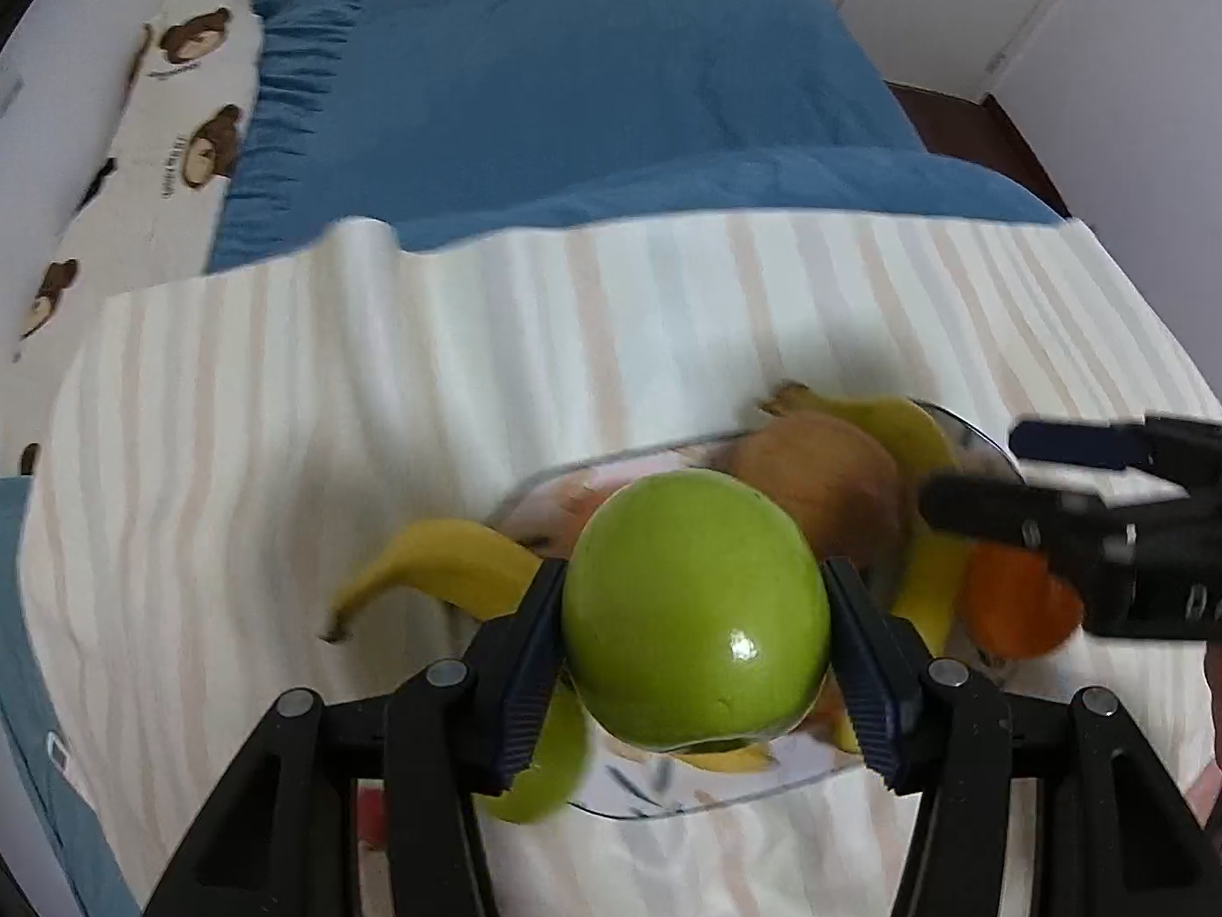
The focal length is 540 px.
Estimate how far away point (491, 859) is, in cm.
15.9
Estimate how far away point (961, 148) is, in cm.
157.2
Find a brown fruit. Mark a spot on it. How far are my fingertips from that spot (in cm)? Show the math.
Where the fingertips would meet: at (692, 565), depth: about 13.1 cm
Brown fruit: at (829, 473), depth: about 18.9 cm
Forward = object depth - fingertip depth = 18.9 - 13.1 = 5.8 cm
Right of the fingertips: about 4.9 cm
Down from the fingertips: about -1.7 cm
Straight-line distance = sqrt(forward^2 + right^2 + down^2) = sqrt(5.8^2 + 4.9^2 + (-1.7)^2) = 7.8 cm
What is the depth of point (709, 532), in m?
0.093
